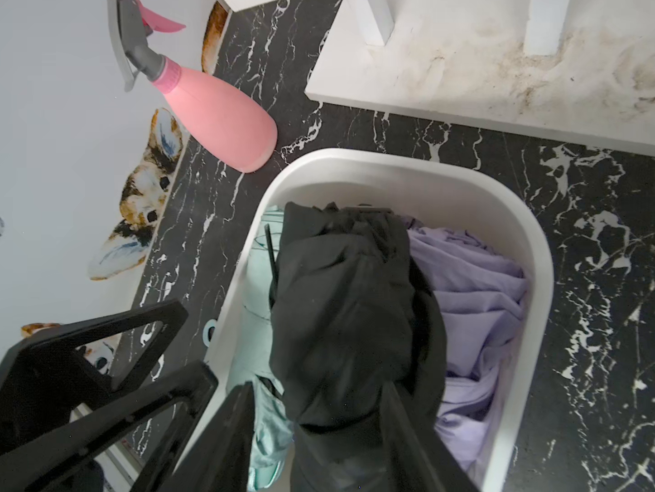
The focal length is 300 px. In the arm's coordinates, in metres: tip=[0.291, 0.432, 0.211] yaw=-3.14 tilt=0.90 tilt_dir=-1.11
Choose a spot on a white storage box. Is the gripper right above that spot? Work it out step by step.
White storage box: at (450, 196)
Where the gripper would land: (433, 359)
Error right in the image ≈ 0.039 m
Error up in the image ≈ 0.083 m
Image right, in the arm's axes = (cos(yaw), sin(yaw)) = (cos(-3.14), sin(-3.14)) = (-1.000, -0.002)
Image up, in the arm's axes = (-sin(yaw), cos(yaw)) = (0.002, -1.000)
Move = error right * image right + error up * image up = 0.039 * (-1.000, -0.002) + 0.083 * (0.002, -1.000) = (-0.039, -0.083) m
Target = tip + move = (0.291, 0.432) + (-0.039, -0.083) = (0.252, 0.349) m
Length of the move = sqrt((-0.039)^2 + (-0.083)^2) = 0.092 m
Lined up (within 0.02 m)? 0.092 >= 0.02, so no
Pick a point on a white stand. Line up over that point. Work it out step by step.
White stand: at (553, 2)
Where the gripper would land: (433, 359)
Error right in the image ≈ 0.119 m
Error up in the image ≈ 0.235 m
Image right, in the arm's axes = (cos(yaw), sin(yaw)) = (cos(-3.14), sin(-3.14)) = (-1.000, -0.002)
Image up, in the arm's axes = (-sin(yaw), cos(yaw)) = (0.002, -1.000)
Move = error right * image right + error up * image up = 0.119 * (-1.000, -0.002) + 0.235 * (0.002, -1.000) = (-0.119, -0.235) m
Target = tip + move = (0.291, 0.432) + (-0.119, -0.235) = (0.172, 0.197) m
Length of the move = sqrt((-0.119)^2 + (-0.235)^2) = 0.263 m
Lined up before the move (within 0.02 m)? 0.263 >= 0.02, so no
